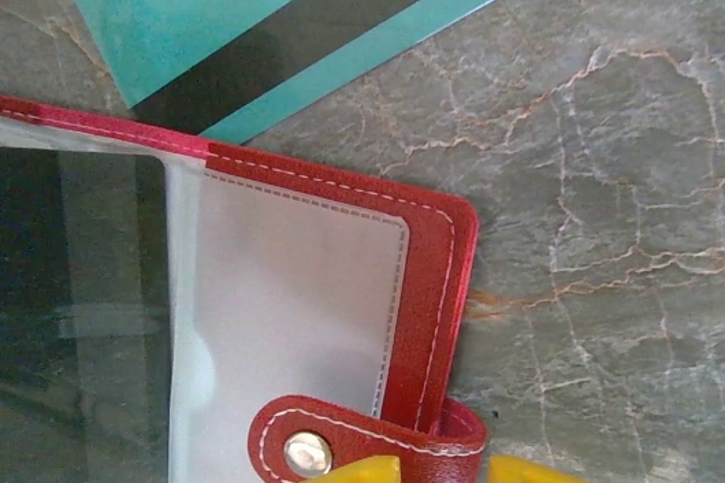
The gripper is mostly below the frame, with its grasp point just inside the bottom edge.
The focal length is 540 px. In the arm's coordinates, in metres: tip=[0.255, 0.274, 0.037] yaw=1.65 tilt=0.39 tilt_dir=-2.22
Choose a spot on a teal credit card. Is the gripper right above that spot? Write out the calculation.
Teal credit card: pixel (216, 45)
Going straight down, the gripper lands at: (445, 481)
Gap right in the picture: about -0.054 m
Gap up in the picture: about 0.080 m
Picture right, in the arm's axes = (cos(yaw), sin(yaw)) = (cos(1.65), sin(1.65)) = (-0.079, 0.997)
Picture up, in the arm's axes = (-sin(yaw), cos(yaw)) = (-0.997, -0.079)
Move = gap right * picture right + gap up * picture up = -0.054 * (-0.079, 0.997) + 0.080 * (-0.997, -0.079) = (-0.075, -0.060) m
New position = tip + move = (0.255, 0.274) + (-0.075, -0.060) = (0.180, 0.214) m
Distance to move = sqrt((-0.075)^2 + (-0.060)^2) = 0.096 m
Lined up (within 0.02 m)? 0.096 >= 0.02, so no
